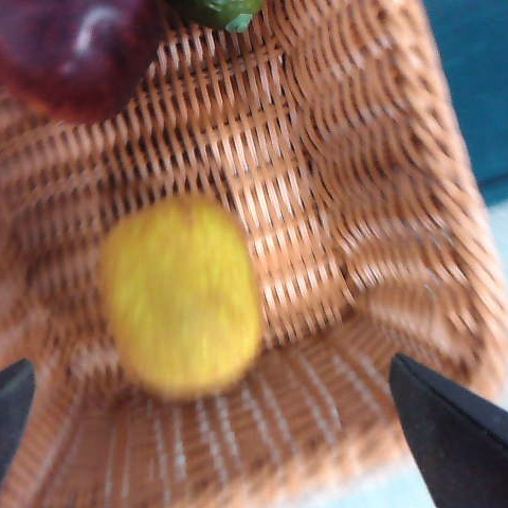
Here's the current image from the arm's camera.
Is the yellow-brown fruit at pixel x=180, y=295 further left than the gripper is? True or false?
true

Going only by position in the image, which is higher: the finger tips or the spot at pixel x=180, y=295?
the spot at pixel x=180, y=295

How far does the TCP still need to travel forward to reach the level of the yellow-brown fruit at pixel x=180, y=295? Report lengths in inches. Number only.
1.9

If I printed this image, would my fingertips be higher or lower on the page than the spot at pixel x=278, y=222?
lower

